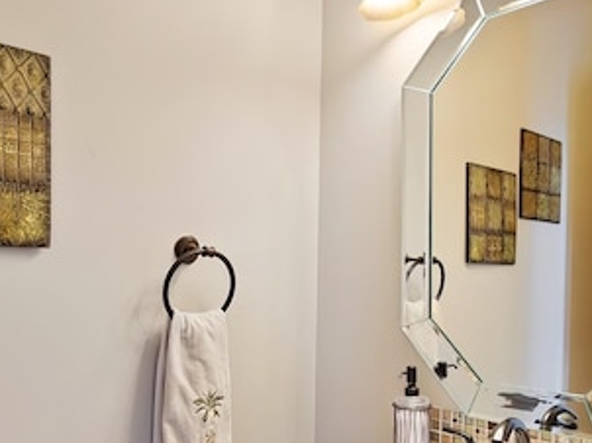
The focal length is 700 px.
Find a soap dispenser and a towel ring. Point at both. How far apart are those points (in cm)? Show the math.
Soap dispenser: at (412, 424), depth ≈ 142.6 cm
Towel ring: at (191, 257), depth ≈ 139.7 cm
Gap in the image plane ≈ 55.8 cm
Depth gap = 142.6 - 139.7 = 2.9 cm
Straight-line distance = sqrt(gap in the image plane^2 + depth gap^2) = sqrt(55.8^2 + 2.9^2) = 55.9 cm
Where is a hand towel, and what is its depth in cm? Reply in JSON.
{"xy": [193, 402], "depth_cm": 136.0}
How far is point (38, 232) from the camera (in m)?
1.217
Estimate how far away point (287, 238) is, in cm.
162.8
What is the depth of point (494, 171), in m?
1.377
